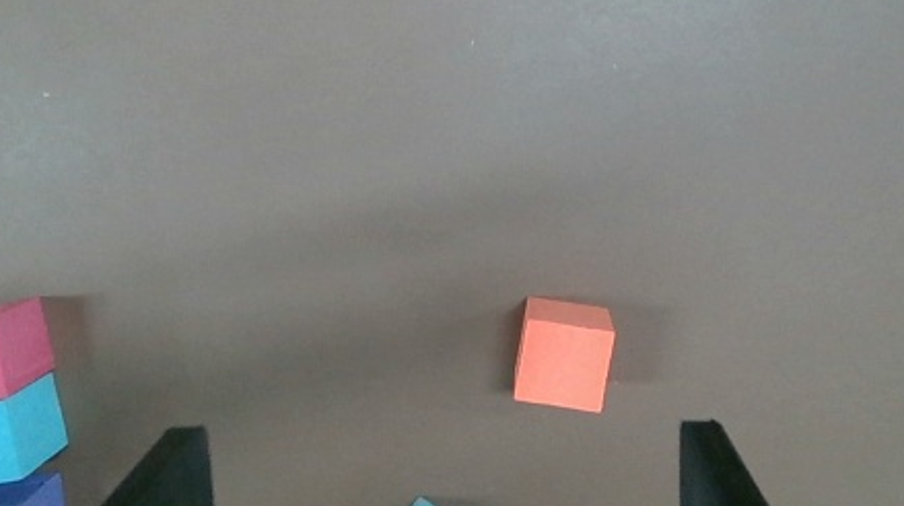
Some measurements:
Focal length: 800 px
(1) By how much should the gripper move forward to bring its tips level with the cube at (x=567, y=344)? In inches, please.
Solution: The cube at (x=567, y=344) is 14.7 in ahead.
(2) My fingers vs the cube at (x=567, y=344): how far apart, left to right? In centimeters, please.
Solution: My estimate is 6.0 cm to the right.
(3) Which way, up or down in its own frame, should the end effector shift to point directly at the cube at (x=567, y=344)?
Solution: Shift down.
